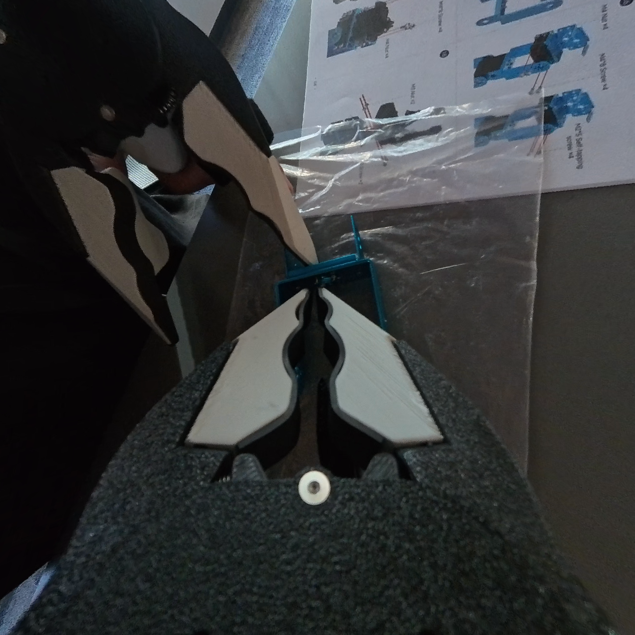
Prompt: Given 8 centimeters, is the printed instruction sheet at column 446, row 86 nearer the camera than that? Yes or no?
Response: No.

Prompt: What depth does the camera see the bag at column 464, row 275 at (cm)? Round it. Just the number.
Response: 14

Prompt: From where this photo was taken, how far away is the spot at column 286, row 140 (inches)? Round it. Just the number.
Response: 8

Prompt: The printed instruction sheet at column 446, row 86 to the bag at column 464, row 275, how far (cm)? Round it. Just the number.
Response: 12

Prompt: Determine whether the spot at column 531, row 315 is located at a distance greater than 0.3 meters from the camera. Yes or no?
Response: No.

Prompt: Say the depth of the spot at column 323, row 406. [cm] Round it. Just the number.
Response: 16

